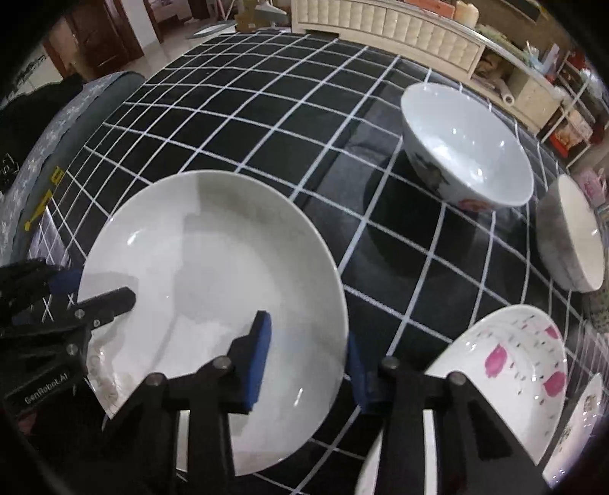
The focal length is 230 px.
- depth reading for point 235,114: 18 centimetres
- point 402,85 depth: 19 centimetres
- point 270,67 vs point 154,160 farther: point 270,67
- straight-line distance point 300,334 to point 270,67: 28 centimetres
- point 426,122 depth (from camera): 13 centimetres
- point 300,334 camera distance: 11 centimetres
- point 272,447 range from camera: 9 centimetres
